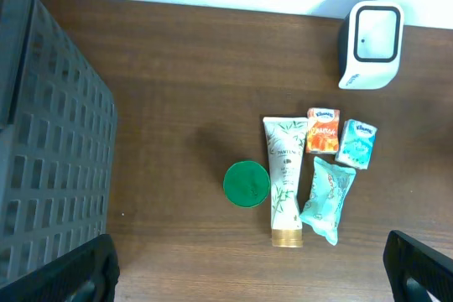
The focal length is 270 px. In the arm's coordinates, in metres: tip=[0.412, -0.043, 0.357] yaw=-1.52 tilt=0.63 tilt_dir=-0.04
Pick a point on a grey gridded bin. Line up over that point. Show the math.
Grey gridded bin: at (49, 141)
Spot straight below the gripper: (238, 209)
Offset right in the image ≈ -0.191 m
Offset up in the image ≈ 0.071 m
Image right, in the arm's axes = (cos(yaw), sin(yaw)) = (cos(-1.52), sin(-1.52)) = (0.051, -0.999)
Image up, in the arm's axes = (-sin(yaw), cos(yaw)) = (0.999, 0.051)
Move = offset right × image right + offset up × image up = -0.191 × (0.051, -0.999) + 0.071 × (0.999, 0.051) = (0.061, 0.194) m
Goal = tip + move = (0.412, -0.043) + (0.061, 0.194) = (0.473, 0.151) m
Length of the move = √(0.061² + 0.194²) = 0.203 m
Already lined up (within 0.02 m)? 0.203 ≥ 0.02, so no
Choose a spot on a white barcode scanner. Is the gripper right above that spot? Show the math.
White barcode scanner: at (370, 38)
Spot straight below the gripper: (238, 209)
Offset right in the image ≈ 0.205 m
Offset up in the image ≈ 0.274 m
Image right, in the arm's axes = (cos(yaw), sin(yaw)) = (cos(-1.52), sin(-1.52)) = (0.051, -0.999)
Image up, in the arm's axes = (-sin(yaw), cos(yaw)) = (0.999, 0.051)
Move = offset right × image right + offset up × image up = 0.205 × (0.051, -0.999) + 0.274 × (0.999, 0.051) = (0.284, -0.191) m
Goal = tip + move = (0.412, -0.043) + (0.284, -0.191) = (0.696, -0.234) m
Length of the move = √(0.284² + (-0.191)²) = 0.342 m
Lined up (within 0.02 m)? 0.342 ≥ 0.02, so no
